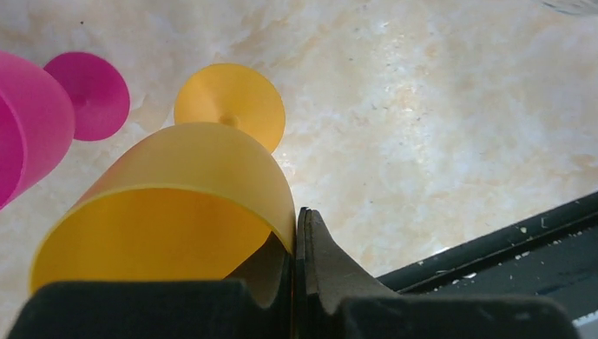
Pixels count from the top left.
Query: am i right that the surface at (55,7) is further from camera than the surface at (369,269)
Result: No.
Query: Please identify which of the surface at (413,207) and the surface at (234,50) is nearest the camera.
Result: The surface at (234,50).
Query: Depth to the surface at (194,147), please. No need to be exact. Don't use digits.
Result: Five inches.
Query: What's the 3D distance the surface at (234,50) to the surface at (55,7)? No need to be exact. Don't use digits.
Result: Six inches.
